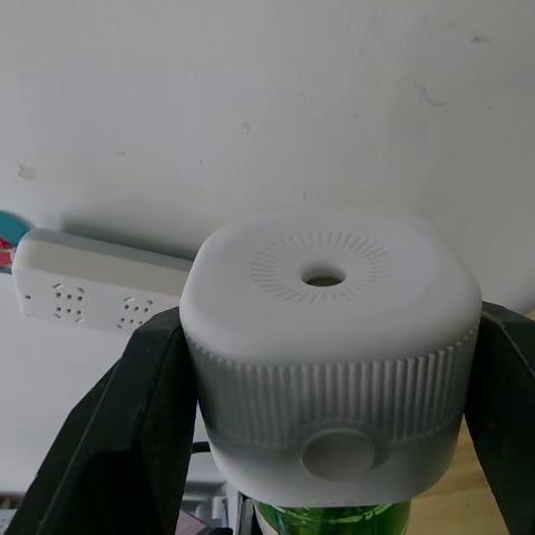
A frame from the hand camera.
Is the mosquito repellent heater too wide for the jaws at an opening of 3cm? (Y/N)

Y

which way would the green liquid bottle have to go, left or right, to be in the middle of the frame horizontally?

left

Hey, how would you shift the mosquito repellent heater located at (x=329, y=320) so it ends up where the green liquid bottle located at (x=377, y=518) is? Use the camera's left/right, up/down and forward/back.

right by 1.2cm, down by 4.3cm, forward by 1.8cm

